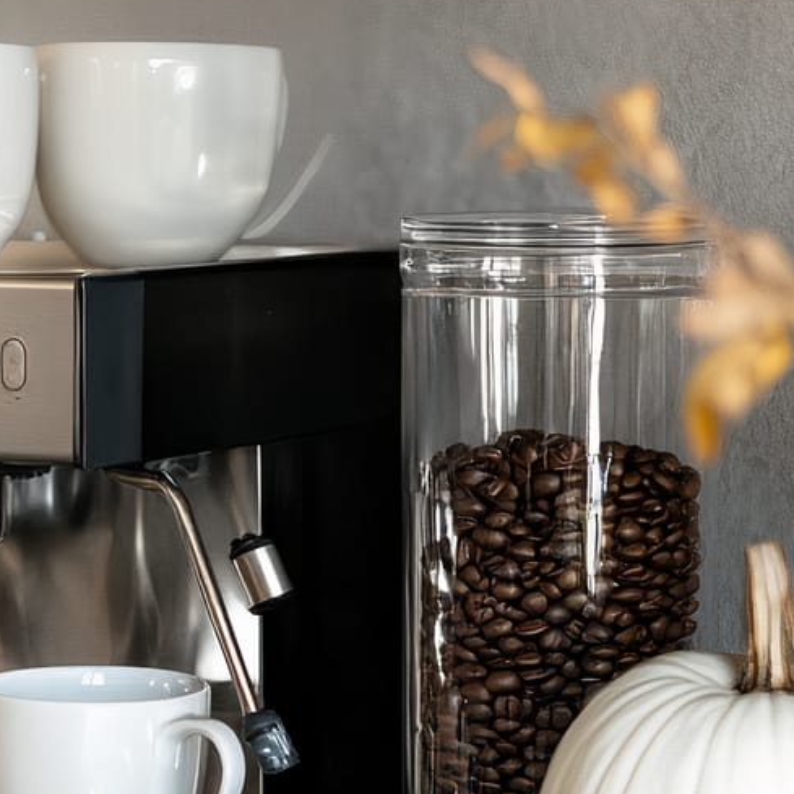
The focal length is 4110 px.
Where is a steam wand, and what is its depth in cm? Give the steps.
Pixel: (208, 588)
Opposite edges: (159, 471), (286, 773)
Apparent size = sqrt((286 - 159)^2 + (773 - 471)^2) = 328 px
Real size ≈ 12.6 cm
Distance = focal length * real size / apparent size = 4110 * 12.6 / 328 = 157.9 cm
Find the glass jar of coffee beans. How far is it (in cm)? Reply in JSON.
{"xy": [535, 492], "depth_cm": 159.5}
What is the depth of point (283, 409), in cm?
165.3
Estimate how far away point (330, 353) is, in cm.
169.0
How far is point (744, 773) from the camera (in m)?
1.430
